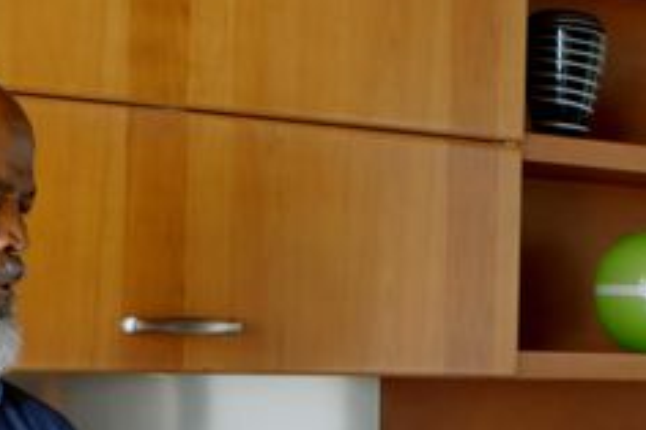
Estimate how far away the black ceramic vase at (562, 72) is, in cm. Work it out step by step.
Edge pixels: (569, 8), (563, 135)
Physical size ≈ 19.6 cm
Size in the image = √((569 - 563)² + (135 - 8)²) = 127 px
Focal length ≈ 2060 px
Distance = focal length · physical size / size in the image = 2060 · 19.6 / 127 = 317.9 cm
